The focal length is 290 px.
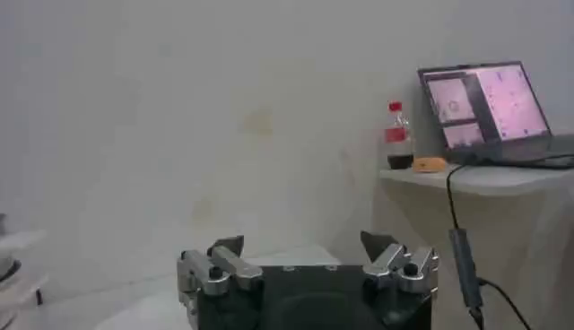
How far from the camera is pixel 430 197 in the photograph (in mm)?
839

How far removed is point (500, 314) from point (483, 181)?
670 millimetres

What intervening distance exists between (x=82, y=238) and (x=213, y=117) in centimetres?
39.1

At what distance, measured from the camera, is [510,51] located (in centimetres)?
89.4

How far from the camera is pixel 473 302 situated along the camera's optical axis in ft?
1.490

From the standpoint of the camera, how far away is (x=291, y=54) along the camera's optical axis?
723mm

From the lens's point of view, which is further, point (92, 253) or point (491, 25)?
point (491, 25)

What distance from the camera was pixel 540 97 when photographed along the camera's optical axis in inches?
36.82

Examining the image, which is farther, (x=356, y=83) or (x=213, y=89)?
(x=356, y=83)

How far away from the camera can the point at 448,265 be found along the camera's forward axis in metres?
0.855

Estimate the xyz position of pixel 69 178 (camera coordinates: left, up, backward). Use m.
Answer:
(0.472, -0.021, -0.620)

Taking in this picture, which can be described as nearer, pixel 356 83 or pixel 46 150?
pixel 46 150

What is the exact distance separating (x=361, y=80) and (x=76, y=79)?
66.3 centimetres

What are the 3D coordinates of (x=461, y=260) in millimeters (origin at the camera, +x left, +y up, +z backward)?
(-284, -150, -478)

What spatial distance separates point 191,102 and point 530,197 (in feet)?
3.429

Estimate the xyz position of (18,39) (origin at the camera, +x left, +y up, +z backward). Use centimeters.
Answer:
(53.5, 25.5, -57.3)

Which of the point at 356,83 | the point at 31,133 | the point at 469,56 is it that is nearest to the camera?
the point at 31,133

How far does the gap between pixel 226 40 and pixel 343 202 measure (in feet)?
1.623

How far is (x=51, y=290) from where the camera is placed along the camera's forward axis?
627mm

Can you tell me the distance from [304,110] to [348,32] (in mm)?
238

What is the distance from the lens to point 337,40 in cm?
75.1

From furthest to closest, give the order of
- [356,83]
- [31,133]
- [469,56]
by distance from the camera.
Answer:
[469,56]
[356,83]
[31,133]

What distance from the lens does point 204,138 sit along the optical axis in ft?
2.249
